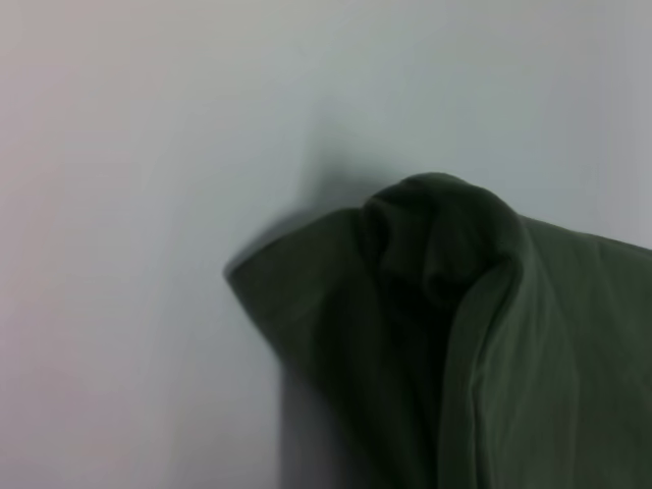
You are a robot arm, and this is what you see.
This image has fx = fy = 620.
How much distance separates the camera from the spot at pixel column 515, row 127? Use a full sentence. Relative to the camera, the spot at pixel column 515, row 127 sits at a depth of 29.7 cm.
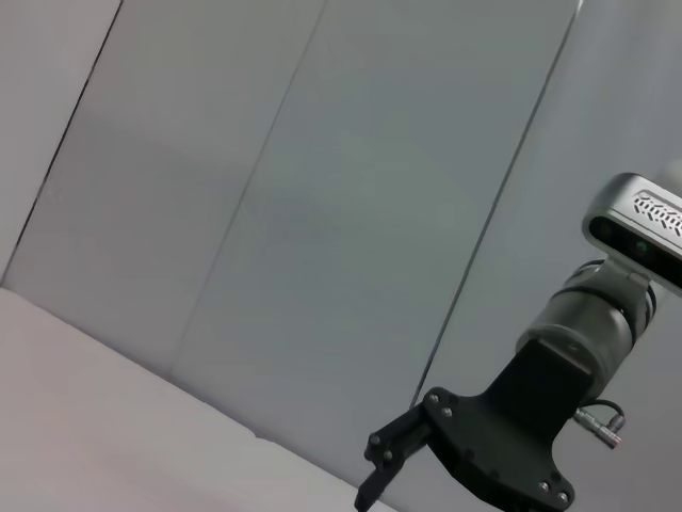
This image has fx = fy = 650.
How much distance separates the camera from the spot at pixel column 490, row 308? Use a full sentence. Relative to the camera, the spot at pixel column 490, row 308 sits at a depth of 84.5 cm.
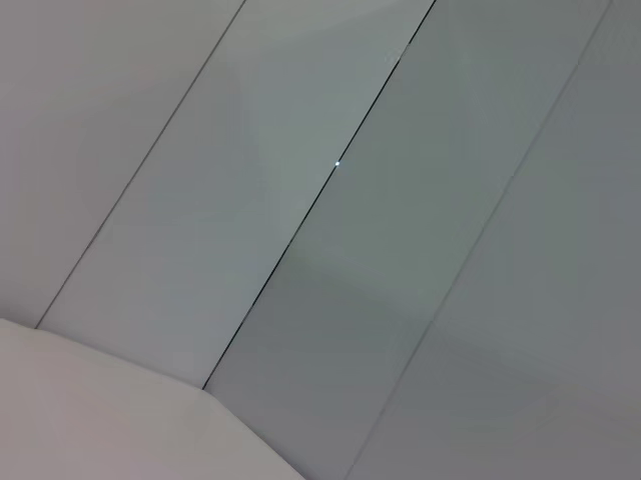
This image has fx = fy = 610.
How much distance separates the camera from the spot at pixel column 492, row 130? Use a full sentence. Relative to the camera, the spot at pixel column 492, row 130 sits at a depth of 110.3 cm.
